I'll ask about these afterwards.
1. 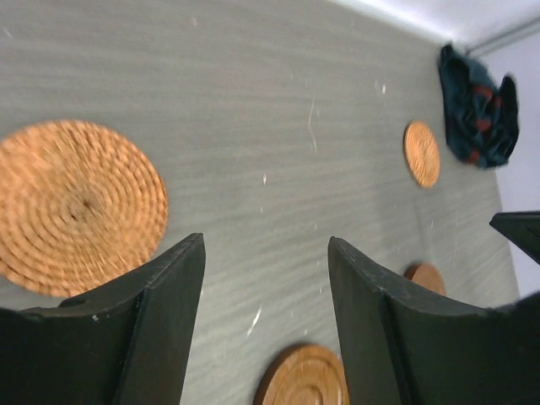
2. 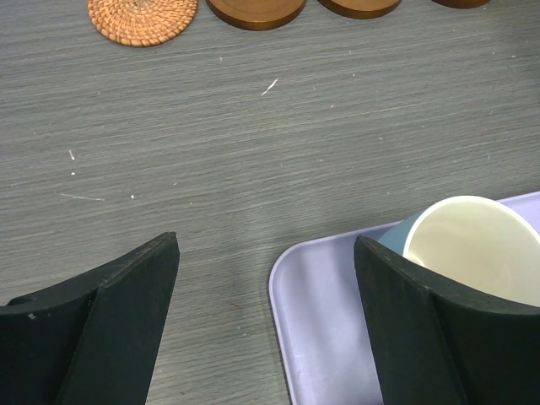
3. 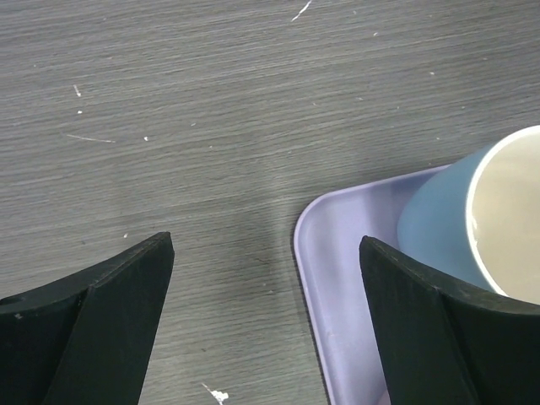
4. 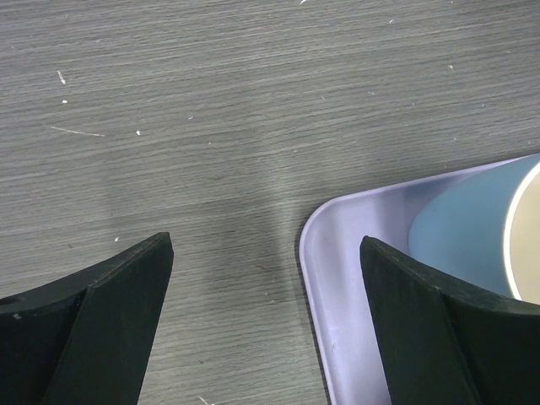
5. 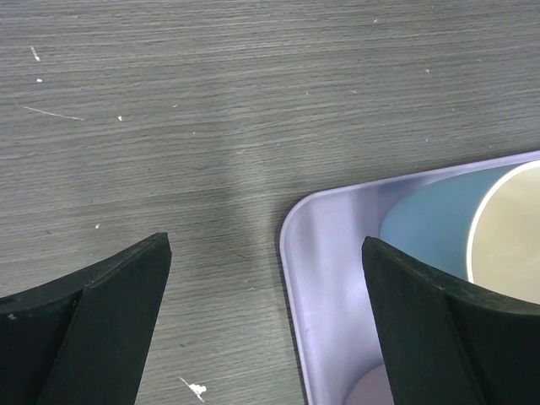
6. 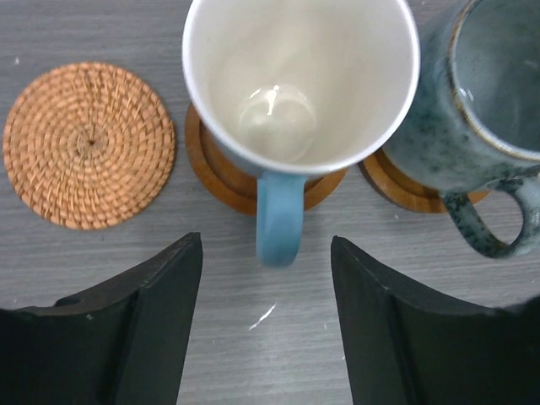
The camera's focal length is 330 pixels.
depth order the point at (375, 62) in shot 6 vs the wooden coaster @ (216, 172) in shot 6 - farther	The wooden coaster @ (216, 172) in shot 6.
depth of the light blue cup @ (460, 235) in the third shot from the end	14.7 cm.
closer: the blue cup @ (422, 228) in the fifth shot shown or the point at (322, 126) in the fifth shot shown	The blue cup @ (422, 228) in the fifth shot shown.
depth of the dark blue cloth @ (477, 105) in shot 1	56.4 cm.
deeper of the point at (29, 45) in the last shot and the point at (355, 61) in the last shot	The point at (29, 45) in the last shot.
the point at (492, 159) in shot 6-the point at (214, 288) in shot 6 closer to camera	The point at (492, 159) in shot 6.
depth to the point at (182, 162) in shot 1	25.4 cm.
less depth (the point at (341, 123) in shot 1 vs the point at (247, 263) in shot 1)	The point at (247, 263) in shot 1.
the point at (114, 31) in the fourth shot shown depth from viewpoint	22.9 cm.
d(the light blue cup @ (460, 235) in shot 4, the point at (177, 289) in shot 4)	16.5 cm.
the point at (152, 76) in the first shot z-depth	24.8 cm.
